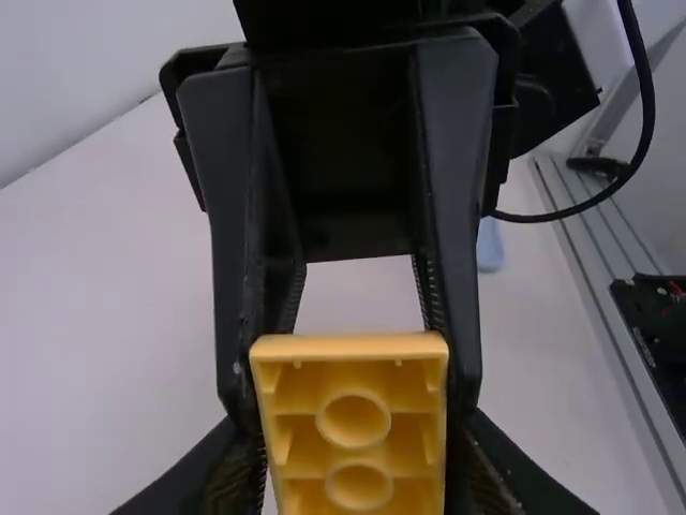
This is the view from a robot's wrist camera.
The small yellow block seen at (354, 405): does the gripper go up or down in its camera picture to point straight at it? up
